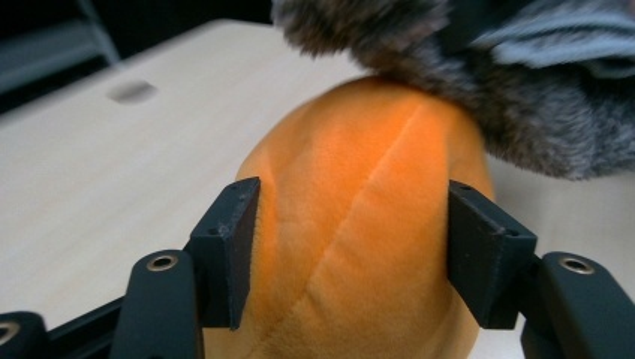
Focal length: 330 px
Question: distance camera the orange toy @ 360,231
Use centimeters. Leave out the unit.
Answer: 8.0

Question: Is the surface at 538,217 farther from the camera than the surface at 471,129, or is it the other way around?
Answer: surface at 538,217

Question: Depth to the surface at 418,272, please. Use centimeters. Leave out the unit.
Answer: 8.2

Question: From where this photo was taken, how far away is the grey sock @ 479,90 in centimeters? Leave out the unit.
Answer: 11.6

Question: Depth reading at the surface at 409,271 in centimeters? Leave out the unit.
Answer: 8.1

Question: Give the 3D distance separating the grey sock @ 479,90 and the orange toy @ 360,231. Use centimeters. Leave out the unit.
Answer: 7.4

Question: What is the distance between the camera and the surface at 252,262 in centimeters? Leave out the unit.
Answer: 8.5

Question: Seen from the camera, which is farther off, the surface at 569,205 or the surface at 509,289?
Answer: surface at 569,205

